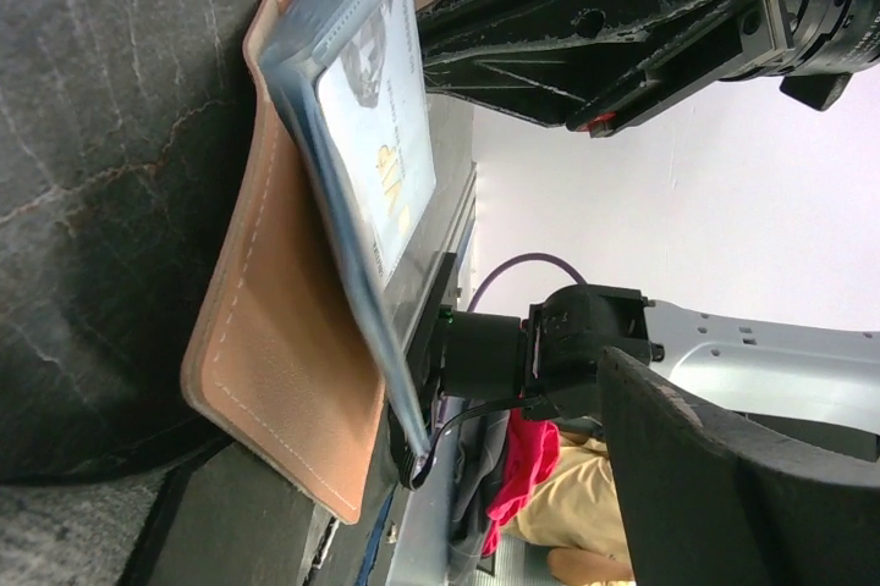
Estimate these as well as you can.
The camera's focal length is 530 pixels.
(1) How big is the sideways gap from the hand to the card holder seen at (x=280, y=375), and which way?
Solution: Left by 3.8 centimetres.
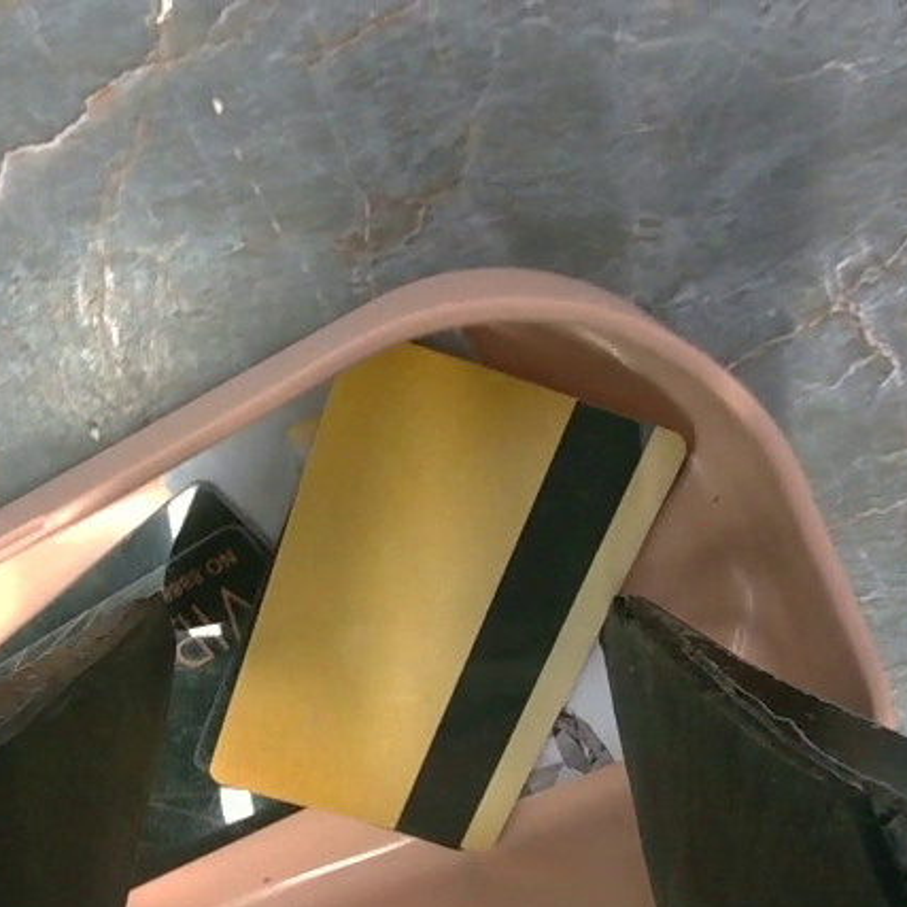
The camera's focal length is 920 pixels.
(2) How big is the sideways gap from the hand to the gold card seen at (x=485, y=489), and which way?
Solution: Right by 1.5 centimetres.
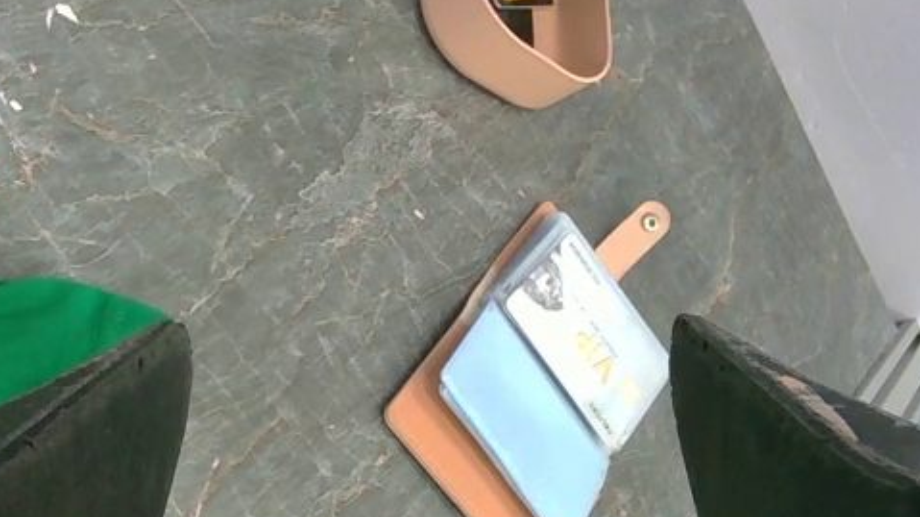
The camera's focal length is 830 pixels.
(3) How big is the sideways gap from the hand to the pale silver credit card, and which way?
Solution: Right by 6.7 centimetres.
